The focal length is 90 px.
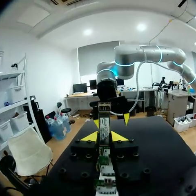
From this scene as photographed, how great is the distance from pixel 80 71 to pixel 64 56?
938mm

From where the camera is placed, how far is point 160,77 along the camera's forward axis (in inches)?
92.12

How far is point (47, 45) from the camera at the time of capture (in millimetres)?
1915

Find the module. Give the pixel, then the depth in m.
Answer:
[104,122], 0.102 m

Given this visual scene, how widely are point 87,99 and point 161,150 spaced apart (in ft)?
10.44

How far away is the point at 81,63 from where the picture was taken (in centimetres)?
319.9

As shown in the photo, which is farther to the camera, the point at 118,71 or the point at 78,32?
the point at 78,32

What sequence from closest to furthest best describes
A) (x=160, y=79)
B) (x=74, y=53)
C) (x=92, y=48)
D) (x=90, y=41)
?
1. (x=160, y=79)
2. (x=90, y=41)
3. (x=92, y=48)
4. (x=74, y=53)

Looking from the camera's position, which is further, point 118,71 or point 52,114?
point 52,114

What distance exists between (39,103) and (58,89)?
0.90 m

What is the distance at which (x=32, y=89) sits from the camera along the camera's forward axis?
1.66m

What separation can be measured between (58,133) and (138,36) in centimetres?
354.1

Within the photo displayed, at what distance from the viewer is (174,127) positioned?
1268 millimetres

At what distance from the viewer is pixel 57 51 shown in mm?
2433

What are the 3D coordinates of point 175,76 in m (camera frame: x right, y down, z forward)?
(2.785, -0.828, 2.093)

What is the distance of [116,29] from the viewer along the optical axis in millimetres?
1759

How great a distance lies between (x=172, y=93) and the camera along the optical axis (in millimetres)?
1398

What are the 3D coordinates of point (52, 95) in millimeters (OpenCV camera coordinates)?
(-1374, -73, 2331)
